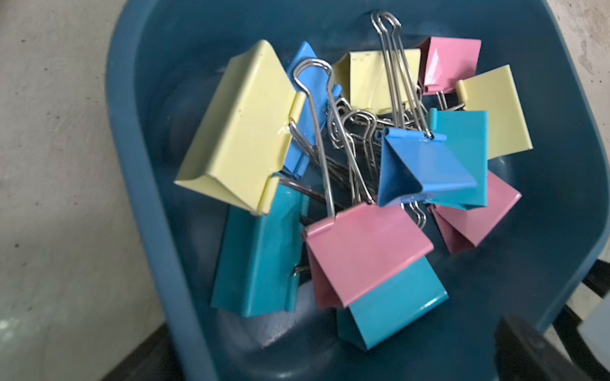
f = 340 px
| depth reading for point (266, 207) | 127 mm |
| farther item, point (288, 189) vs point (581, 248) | Point (581, 248) |
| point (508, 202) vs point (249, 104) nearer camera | Point (249, 104) |
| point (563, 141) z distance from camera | 197 mm |
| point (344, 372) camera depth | 156 mm |
